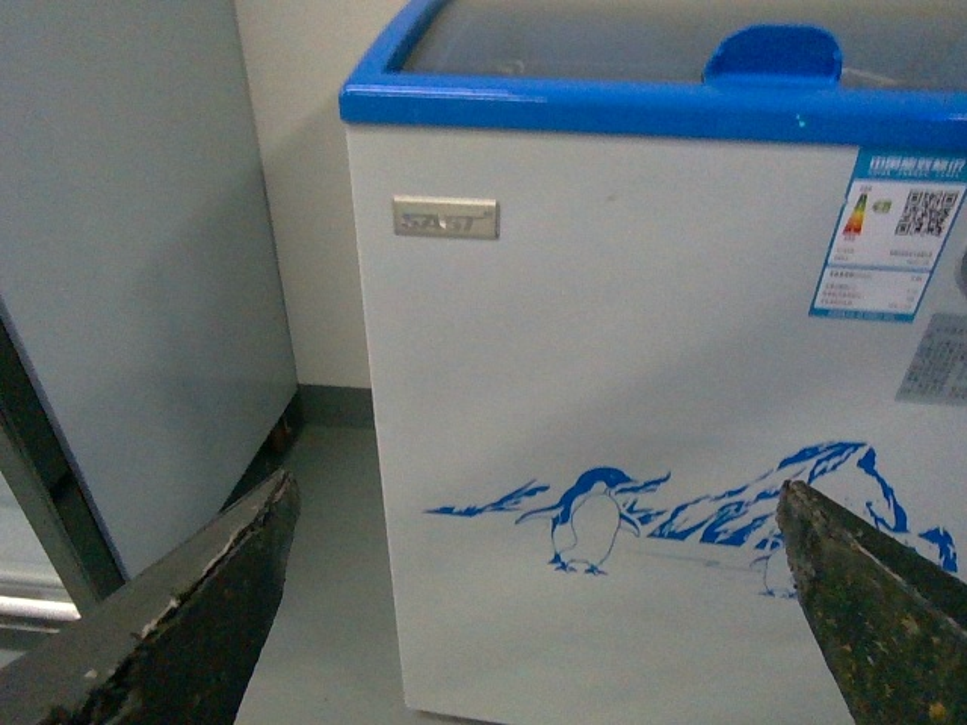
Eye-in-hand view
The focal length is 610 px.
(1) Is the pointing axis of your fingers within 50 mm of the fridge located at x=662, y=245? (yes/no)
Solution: no
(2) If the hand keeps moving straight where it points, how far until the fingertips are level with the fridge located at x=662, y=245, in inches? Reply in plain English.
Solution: In the gripper's forward direction, the gap from the tips to the fridge located at x=662, y=245 measures 11.8 in.
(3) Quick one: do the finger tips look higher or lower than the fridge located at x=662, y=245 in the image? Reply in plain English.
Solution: The finger tips are lower in the image.
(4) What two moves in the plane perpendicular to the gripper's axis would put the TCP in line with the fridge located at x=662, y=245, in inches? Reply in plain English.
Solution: To line the gripper up with the fridge located at x=662, y=245 in its own frame, it should move 4.2 in to the right and 2.1 in down.
